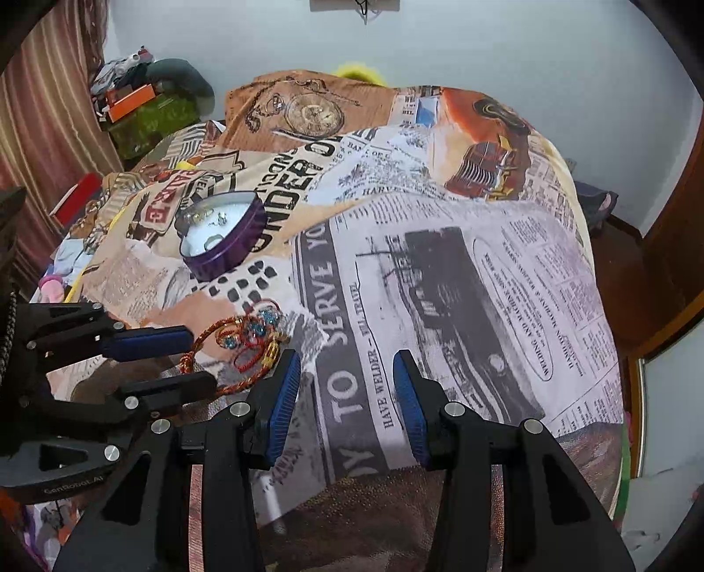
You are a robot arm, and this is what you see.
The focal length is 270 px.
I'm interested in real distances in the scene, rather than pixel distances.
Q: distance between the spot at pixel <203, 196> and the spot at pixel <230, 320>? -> 226 mm
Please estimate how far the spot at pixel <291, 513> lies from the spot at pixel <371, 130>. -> 441 mm
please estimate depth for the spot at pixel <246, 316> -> 167 mm
